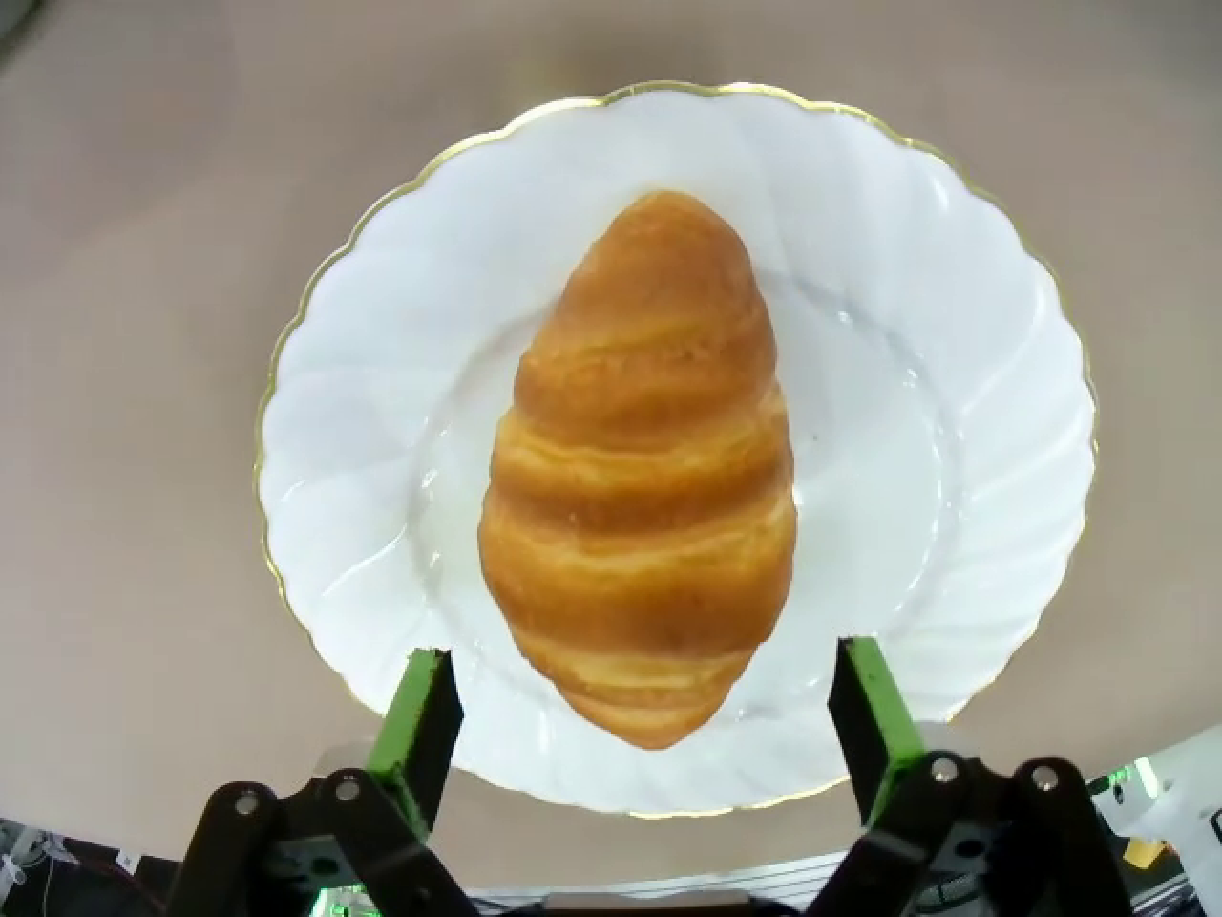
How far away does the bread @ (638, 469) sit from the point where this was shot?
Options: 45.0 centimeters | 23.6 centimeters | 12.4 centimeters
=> 12.4 centimeters
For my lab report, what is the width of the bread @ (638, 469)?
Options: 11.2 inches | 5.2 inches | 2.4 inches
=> 2.4 inches
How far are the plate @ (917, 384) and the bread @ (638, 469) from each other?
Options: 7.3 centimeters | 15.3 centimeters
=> 7.3 centimeters
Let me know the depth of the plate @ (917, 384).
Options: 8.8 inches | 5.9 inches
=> 5.9 inches
